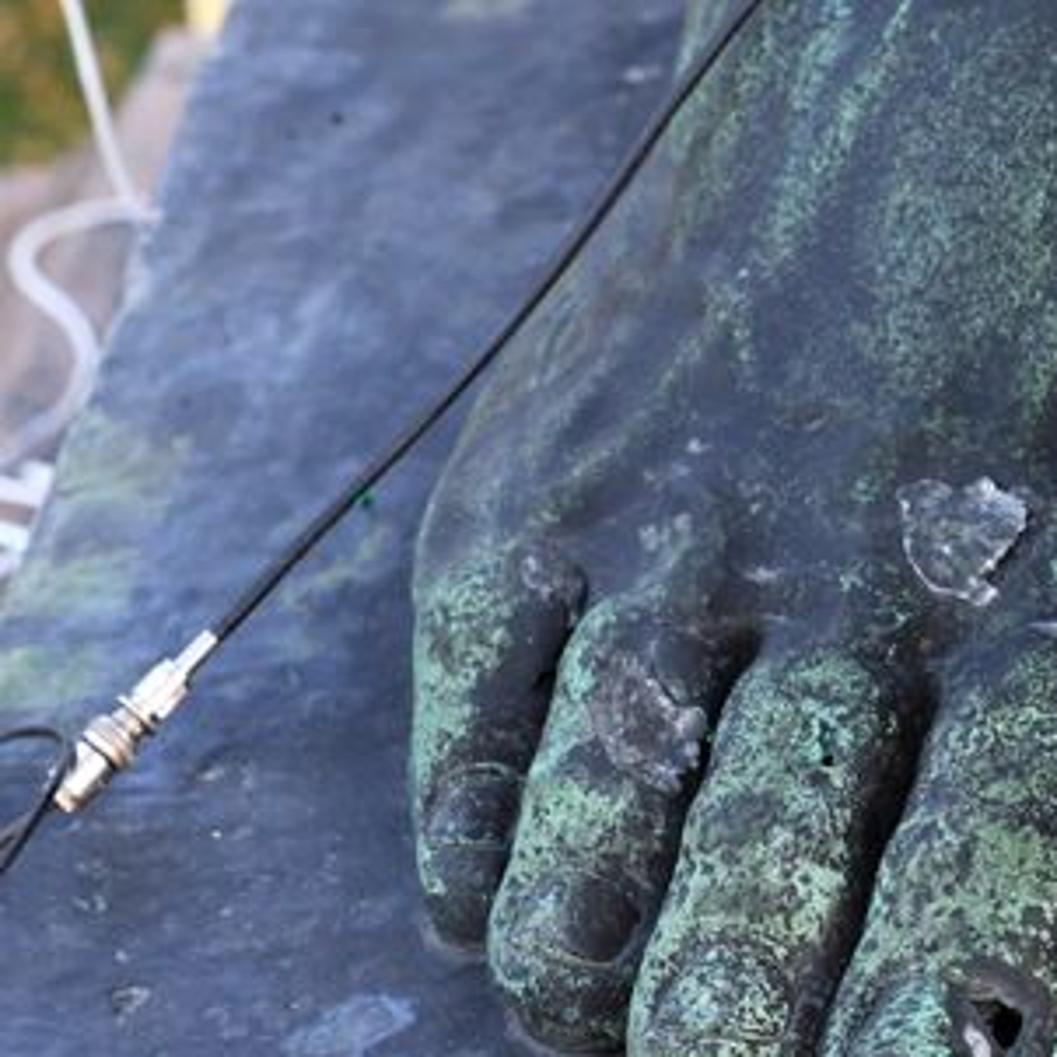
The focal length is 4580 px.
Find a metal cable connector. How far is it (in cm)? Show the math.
Position in the image: (127, 726)
Opposite edges: (57, 803), (211, 635)
Span in the image = sqrt((211 - 57)^2 + (803 - 635)^2) = 228 px
True span ≈ 4.6 cm
Distance = focal length * true span / span in the image = 4580 * 4.6 / 228 = 92.4 cm
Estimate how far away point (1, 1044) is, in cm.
92.4
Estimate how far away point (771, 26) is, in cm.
98.8
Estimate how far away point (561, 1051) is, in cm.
89.3
